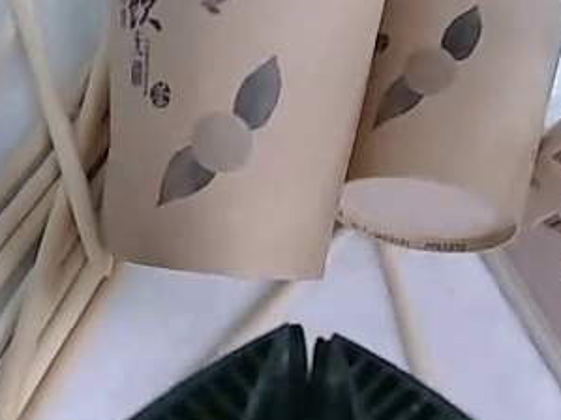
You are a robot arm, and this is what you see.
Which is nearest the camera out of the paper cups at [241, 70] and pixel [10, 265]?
paper cups at [241, 70]
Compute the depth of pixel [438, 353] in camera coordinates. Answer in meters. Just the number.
0.251
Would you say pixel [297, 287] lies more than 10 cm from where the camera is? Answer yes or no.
Yes.
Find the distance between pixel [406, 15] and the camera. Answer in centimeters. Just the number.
20.9
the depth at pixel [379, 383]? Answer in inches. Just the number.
4.6
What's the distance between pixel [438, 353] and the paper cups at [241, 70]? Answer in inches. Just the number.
4.7
